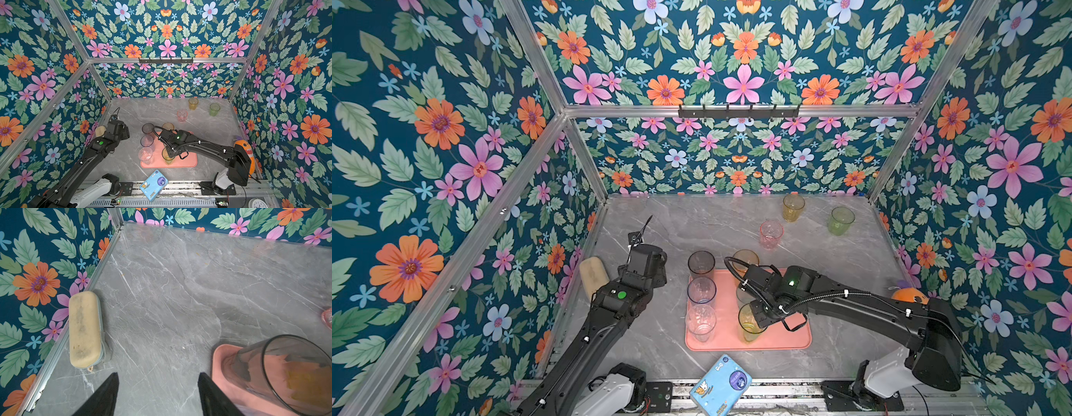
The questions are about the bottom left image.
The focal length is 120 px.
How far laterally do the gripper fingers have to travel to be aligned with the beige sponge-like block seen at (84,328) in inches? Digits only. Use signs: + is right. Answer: -6.7
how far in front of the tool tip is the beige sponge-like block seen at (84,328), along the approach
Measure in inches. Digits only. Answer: 6.5
